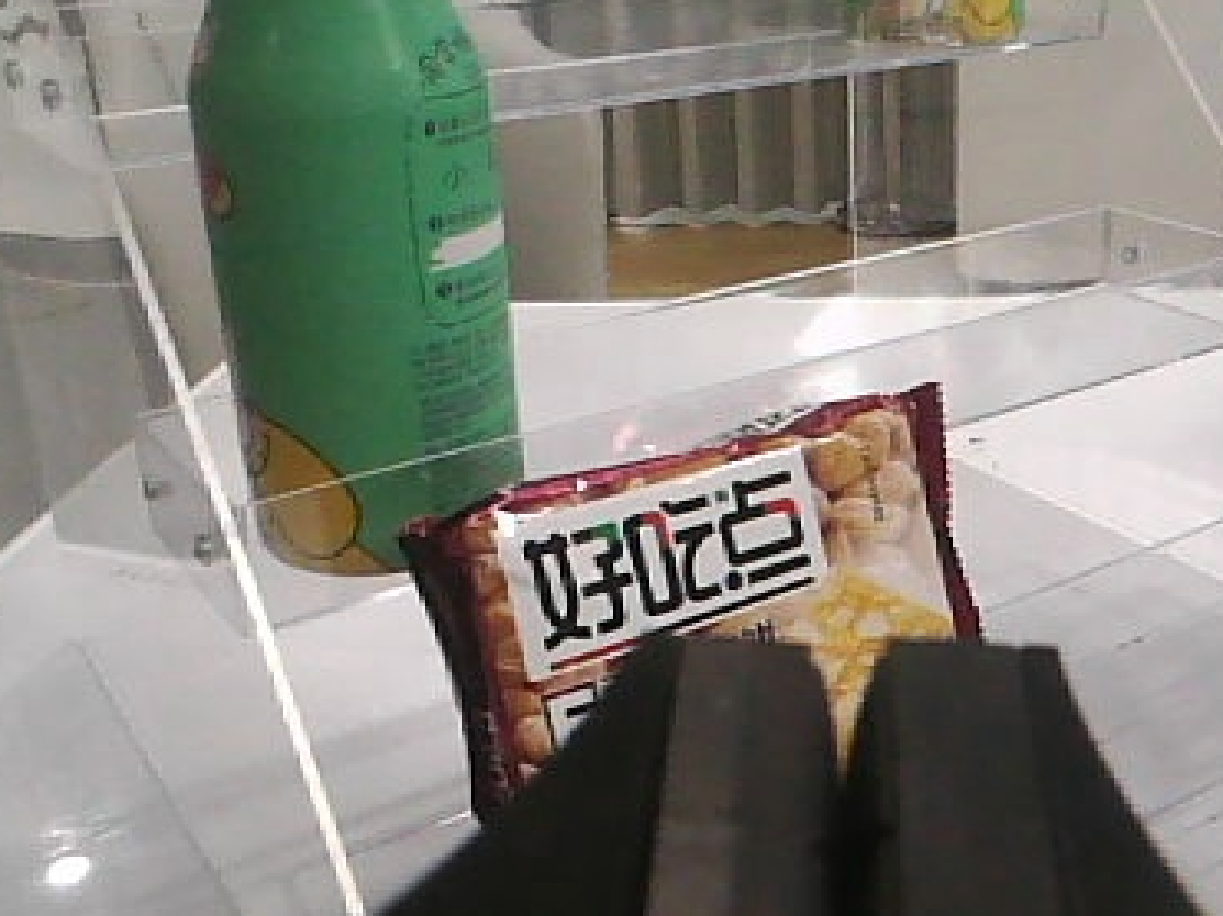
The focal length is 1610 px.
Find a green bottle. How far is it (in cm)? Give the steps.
Position in the image: (337, 90)
Edge pixels: (196, 133), (484, 97)
Size in pixels = √((484 − 196)² + (133 − 97)²) = 290 px
Actual size ≈ 6.2 cm
Distance from the camera = focal length × actual size ÷ size in pixels = 1610 × 6.2 ÷ 290 = 34.4 cm
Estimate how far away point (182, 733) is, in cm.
51.3
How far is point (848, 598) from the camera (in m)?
0.395
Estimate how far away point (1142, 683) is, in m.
0.523
